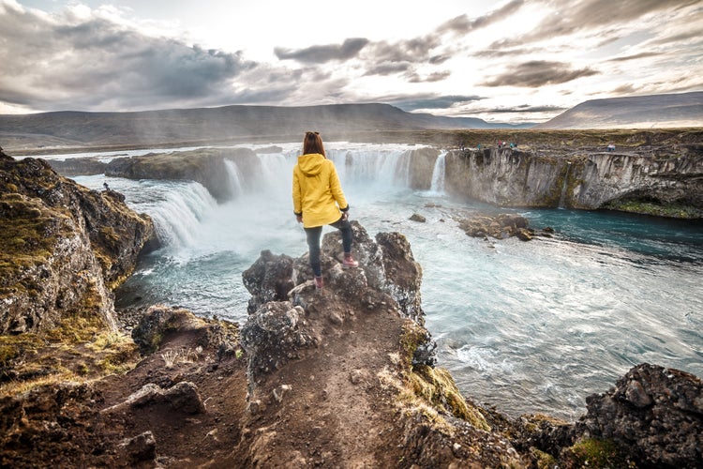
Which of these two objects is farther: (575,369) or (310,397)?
(575,369)

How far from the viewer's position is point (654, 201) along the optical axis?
35.1 m

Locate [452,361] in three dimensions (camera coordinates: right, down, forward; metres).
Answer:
(4.35, 5.49, 12.75)

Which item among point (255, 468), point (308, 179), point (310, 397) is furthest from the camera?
point (308, 179)

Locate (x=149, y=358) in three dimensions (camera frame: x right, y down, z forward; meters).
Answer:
(-5.77, 3.55, 8.43)

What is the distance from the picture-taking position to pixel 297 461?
4133 mm

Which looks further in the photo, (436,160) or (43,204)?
(436,160)

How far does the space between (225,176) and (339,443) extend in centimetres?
4791

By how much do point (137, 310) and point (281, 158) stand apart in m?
43.1

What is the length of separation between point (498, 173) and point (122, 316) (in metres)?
43.0

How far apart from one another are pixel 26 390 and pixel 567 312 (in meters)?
20.8

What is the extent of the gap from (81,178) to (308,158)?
58.4 metres

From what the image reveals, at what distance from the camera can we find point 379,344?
6613 millimetres

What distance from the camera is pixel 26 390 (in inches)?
162

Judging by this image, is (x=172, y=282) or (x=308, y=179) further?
(x=172, y=282)

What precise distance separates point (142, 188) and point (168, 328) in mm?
33023

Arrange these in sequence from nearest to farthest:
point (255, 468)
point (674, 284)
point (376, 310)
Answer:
point (255, 468) → point (376, 310) → point (674, 284)

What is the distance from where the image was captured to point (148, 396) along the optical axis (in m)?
5.48

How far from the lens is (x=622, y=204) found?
119 feet

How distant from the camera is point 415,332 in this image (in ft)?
23.2

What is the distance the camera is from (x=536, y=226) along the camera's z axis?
31.7 meters

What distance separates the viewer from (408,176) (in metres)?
51.1

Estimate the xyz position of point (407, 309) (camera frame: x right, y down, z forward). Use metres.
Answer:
(1.75, 2.34, 9.28)
